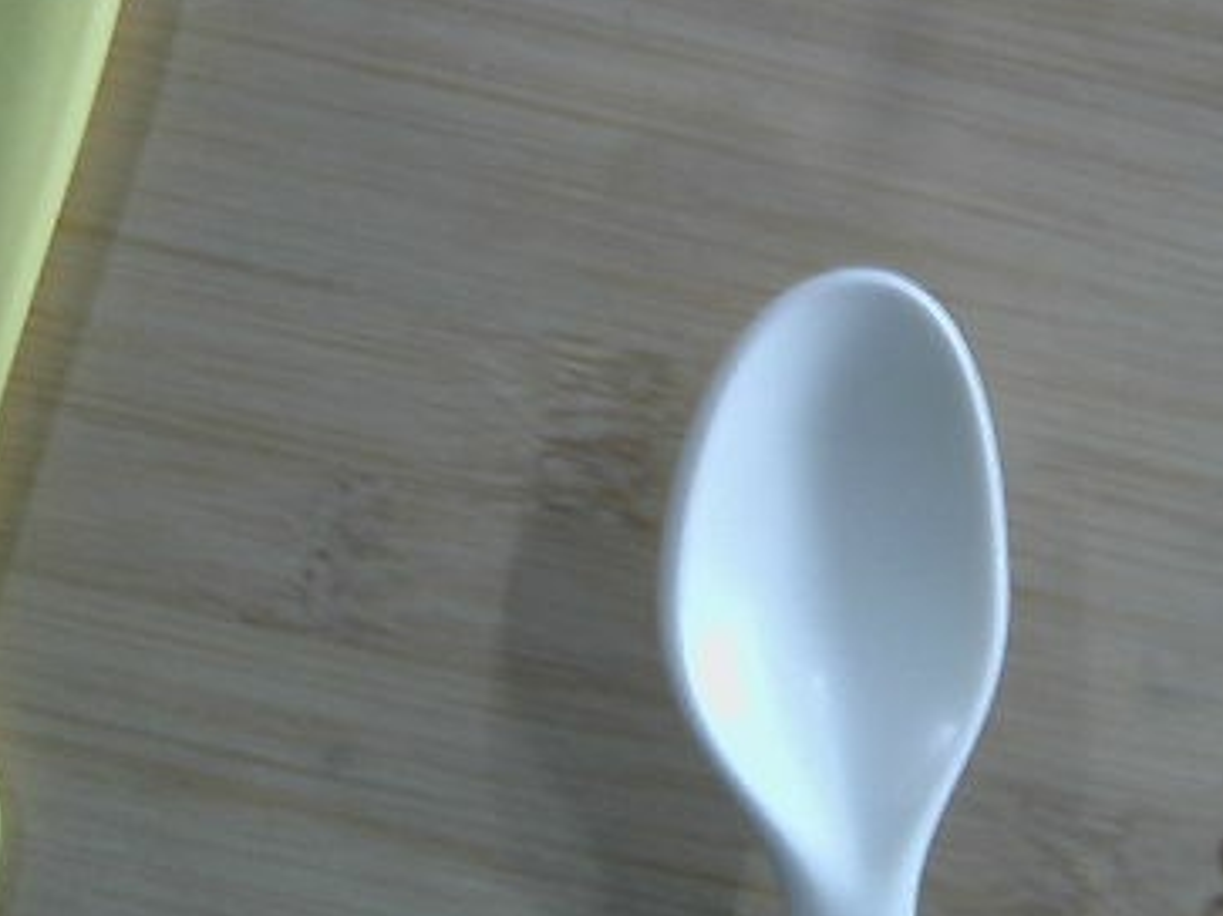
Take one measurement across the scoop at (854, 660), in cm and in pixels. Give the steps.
Physical size ≈ 3.3 cm
Endpoints: (665, 660), (1002, 660)
Size in the image = 1002 - 665 = 337 px
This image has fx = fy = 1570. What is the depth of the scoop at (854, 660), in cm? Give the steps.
Distance = focal length × physical size / size in the image = 1570 × 3.3 / 337 = 15.4 cm
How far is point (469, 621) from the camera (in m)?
0.17
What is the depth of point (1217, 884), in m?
0.17
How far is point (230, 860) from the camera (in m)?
0.17
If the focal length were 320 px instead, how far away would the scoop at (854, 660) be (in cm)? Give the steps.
Distance = focal length × physical size / size in the image = 320 × 3.3 / 337 = 3.1 cm
